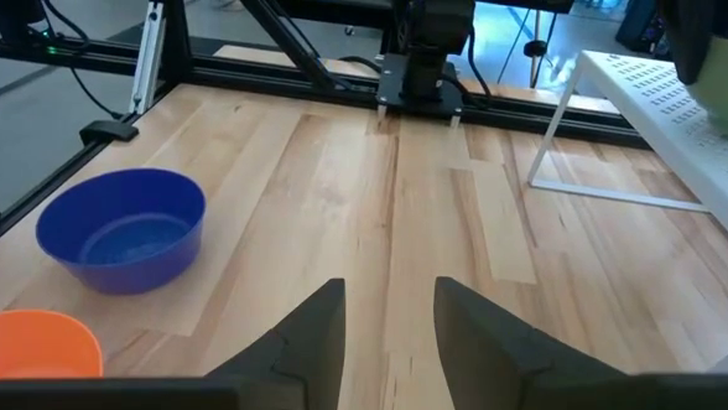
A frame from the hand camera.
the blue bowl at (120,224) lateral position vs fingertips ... 224 millimetres left.
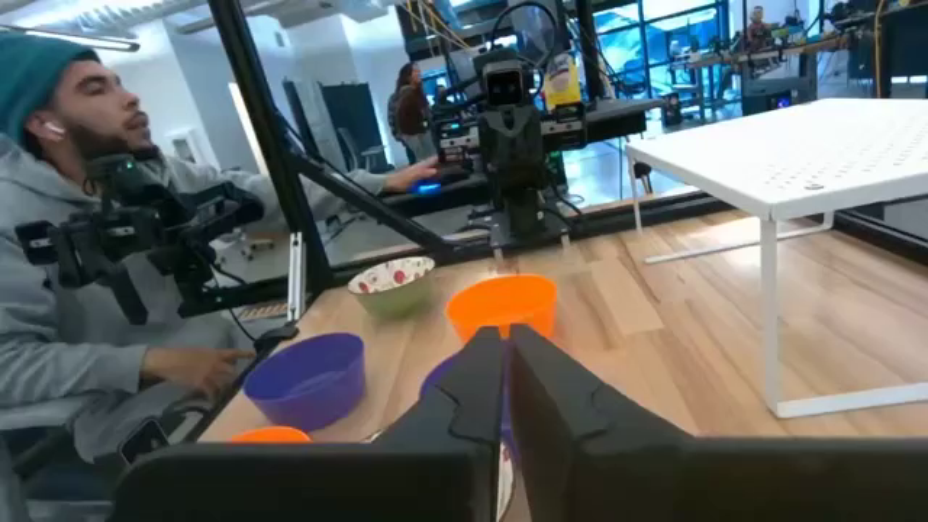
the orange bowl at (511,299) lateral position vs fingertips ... 43 millimetres right.
